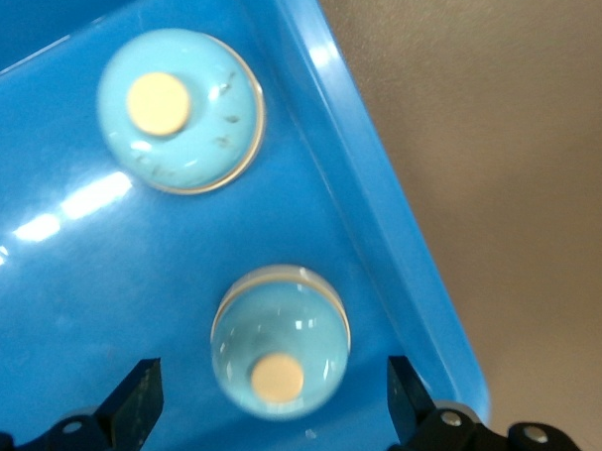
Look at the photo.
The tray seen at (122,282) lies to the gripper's left.
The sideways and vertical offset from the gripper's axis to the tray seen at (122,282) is 0.073 meters to the left and 0.030 meters up.
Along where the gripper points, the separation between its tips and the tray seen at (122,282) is 0.022 meters.
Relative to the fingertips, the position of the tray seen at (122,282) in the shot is higher.
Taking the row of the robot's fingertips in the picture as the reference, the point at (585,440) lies below it.
